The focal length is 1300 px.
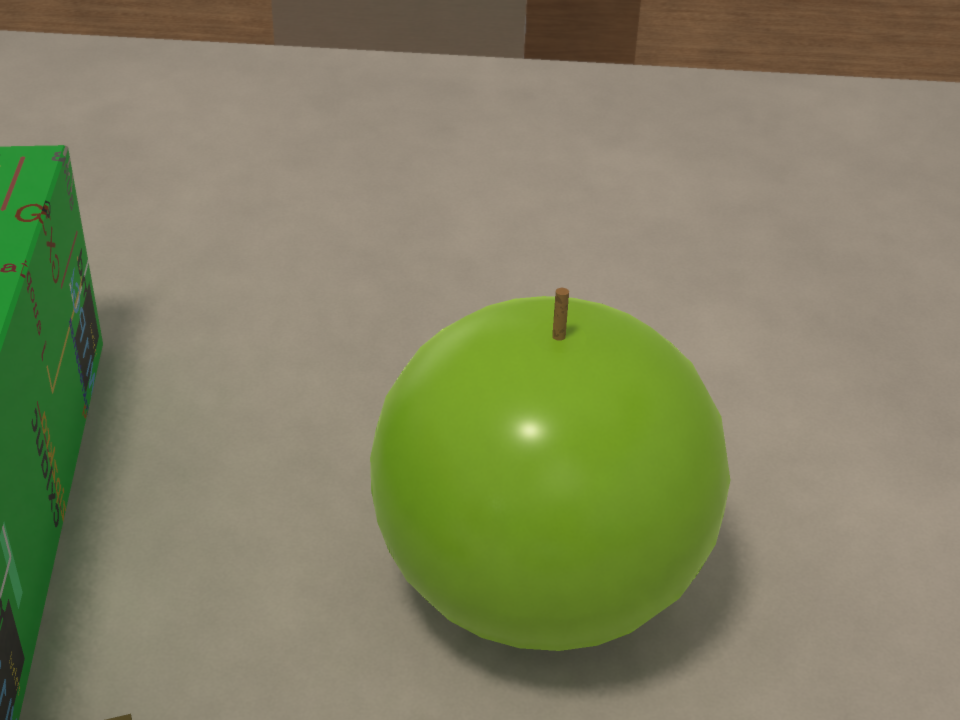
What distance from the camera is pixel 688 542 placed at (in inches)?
9.49

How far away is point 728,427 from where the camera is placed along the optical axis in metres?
0.330

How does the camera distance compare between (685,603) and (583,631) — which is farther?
(685,603)

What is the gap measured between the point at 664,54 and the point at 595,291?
1.895 meters

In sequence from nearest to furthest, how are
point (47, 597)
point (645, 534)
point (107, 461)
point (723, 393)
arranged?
point (645, 534)
point (47, 597)
point (107, 461)
point (723, 393)

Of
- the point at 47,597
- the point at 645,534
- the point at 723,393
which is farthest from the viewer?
the point at 723,393

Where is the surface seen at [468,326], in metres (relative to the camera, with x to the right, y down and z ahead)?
(-0.002, -0.007, 0.254)

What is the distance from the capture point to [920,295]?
1.251ft

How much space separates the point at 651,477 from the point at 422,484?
1.63 inches

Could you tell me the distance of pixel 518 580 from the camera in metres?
0.233

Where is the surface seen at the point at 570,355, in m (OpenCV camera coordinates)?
(0.017, -0.001, 0.240)

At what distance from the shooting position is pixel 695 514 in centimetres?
24.0

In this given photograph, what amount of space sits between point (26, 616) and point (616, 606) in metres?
0.117

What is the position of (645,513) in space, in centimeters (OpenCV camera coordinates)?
(3.0, 2.7, 23.3)

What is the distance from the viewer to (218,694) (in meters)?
0.258

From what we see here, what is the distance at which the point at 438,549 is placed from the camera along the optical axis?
23.8 cm

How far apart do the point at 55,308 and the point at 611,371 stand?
0.437 ft

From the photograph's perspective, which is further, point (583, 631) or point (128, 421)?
point (128, 421)

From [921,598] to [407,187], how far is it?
0.703 ft

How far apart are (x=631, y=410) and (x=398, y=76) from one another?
29.0 centimetres

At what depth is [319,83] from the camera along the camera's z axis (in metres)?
0.487

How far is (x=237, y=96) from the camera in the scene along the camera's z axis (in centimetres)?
47.6
